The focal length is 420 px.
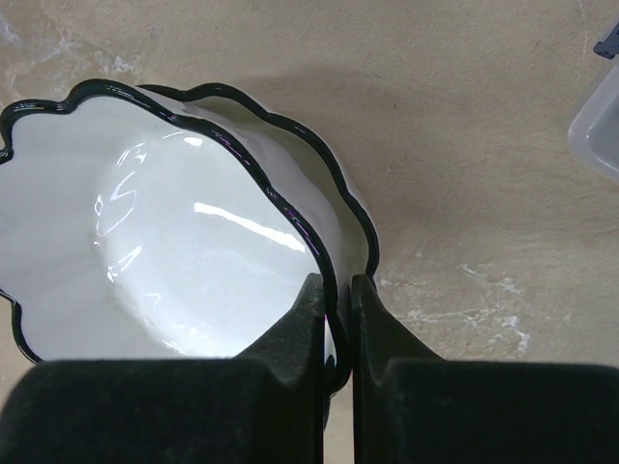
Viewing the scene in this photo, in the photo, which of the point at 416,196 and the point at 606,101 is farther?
the point at 416,196

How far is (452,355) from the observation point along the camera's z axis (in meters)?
0.195

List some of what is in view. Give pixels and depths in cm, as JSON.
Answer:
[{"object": "white scalloped bowl", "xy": [149, 242], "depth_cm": 17.5}]

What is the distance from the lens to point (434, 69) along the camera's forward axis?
160 mm

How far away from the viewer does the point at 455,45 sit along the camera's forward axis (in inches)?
6.10

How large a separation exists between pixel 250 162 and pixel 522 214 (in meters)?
0.116

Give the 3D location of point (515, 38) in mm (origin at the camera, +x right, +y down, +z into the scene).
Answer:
(75, -71, 147)

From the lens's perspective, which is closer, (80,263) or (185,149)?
(185,149)

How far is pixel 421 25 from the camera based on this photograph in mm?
156

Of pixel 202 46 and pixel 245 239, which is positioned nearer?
pixel 245 239

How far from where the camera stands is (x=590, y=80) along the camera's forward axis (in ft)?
0.472

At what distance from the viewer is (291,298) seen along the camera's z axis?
6.38 inches

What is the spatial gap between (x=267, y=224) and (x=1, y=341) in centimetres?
25.2

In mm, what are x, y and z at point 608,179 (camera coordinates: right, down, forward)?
(115, -20, 152)

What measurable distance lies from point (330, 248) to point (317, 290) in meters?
0.015

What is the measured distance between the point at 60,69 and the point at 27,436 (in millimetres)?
226

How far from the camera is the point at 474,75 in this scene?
15.6 centimetres

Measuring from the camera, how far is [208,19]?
0.598 feet
